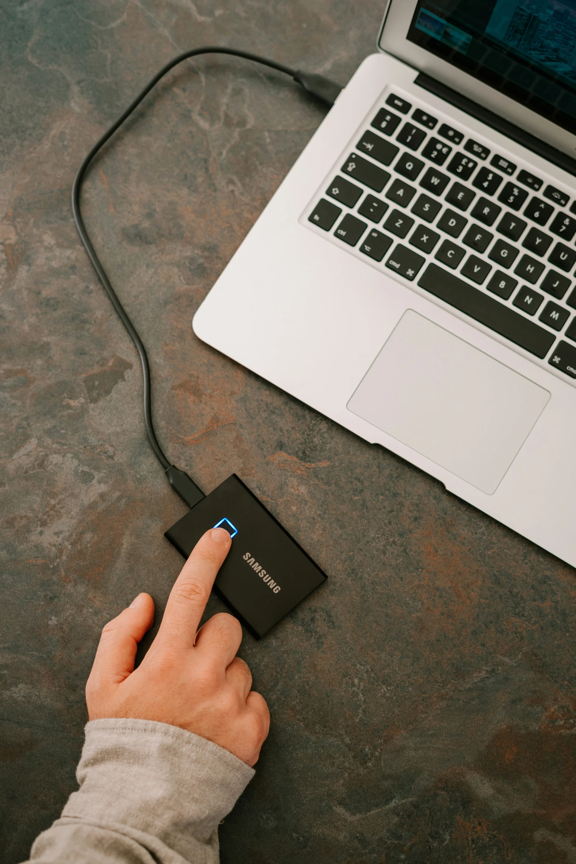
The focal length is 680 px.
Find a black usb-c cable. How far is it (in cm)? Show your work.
Position in the image: (310, 87)
Endpoints: (168, 481), (217, 46)
Span in pixels = √((217 − 168)² + (481 − 46)²) = 438 px
True span ≈ 27.8 cm
Distance = focal length × true span ÷ span in pixels = 680 × 27.8 ÷ 438 = 43.2 cm
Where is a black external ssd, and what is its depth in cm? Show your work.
Position in the image: (250, 556)
Endpoints: (206, 495), (289, 611)
Span in pixels = √((289 − 206)² + (611 − 495)²) = 143 px
True span ≈ 8.4 cm
Distance = focal length × true span ÷ span in pixels = 680 × 8.4 ÷ 143 = 39.9 cm
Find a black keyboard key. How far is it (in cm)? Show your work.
Position in the image: (487, 310)
Endpoints: (423, 272), (549, 348)
Span in pixels = √((549 − 423)² + (348 − 272)²) = 147 px
True span ≈ 8.7 cm
Distance = focal length × true span ÷ span in pixels = 680 × 8.7 ÷ 147 = 40.2 cm
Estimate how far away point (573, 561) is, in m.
0.399
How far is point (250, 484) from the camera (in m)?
0.420
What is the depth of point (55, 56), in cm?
45.5
